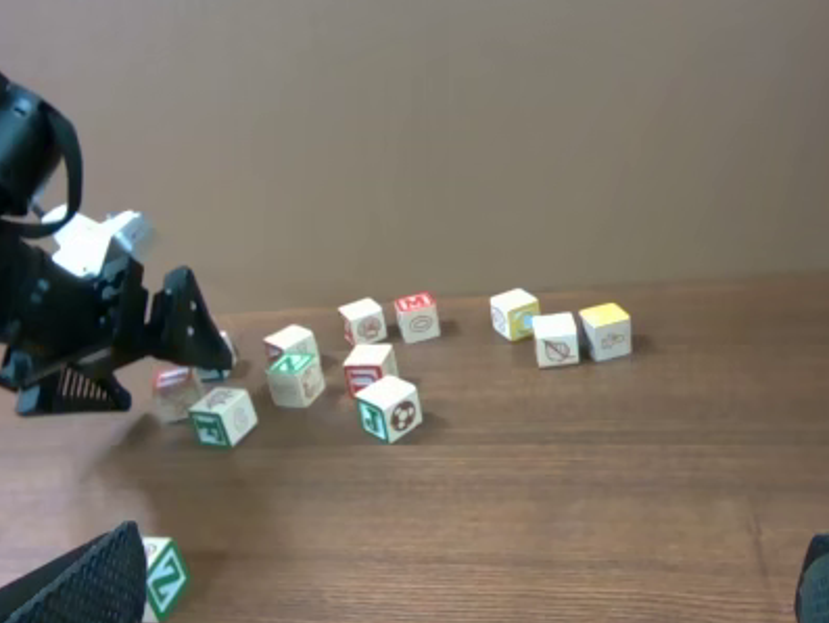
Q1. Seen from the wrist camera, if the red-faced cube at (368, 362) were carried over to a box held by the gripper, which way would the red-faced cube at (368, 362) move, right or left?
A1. right

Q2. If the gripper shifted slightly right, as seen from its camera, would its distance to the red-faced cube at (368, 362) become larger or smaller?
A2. larger

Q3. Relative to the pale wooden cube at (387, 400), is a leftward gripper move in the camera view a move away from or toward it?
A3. toward

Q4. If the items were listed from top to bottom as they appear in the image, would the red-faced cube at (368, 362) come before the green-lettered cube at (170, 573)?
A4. yes

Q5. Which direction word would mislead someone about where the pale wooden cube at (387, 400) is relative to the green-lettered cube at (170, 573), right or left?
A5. left

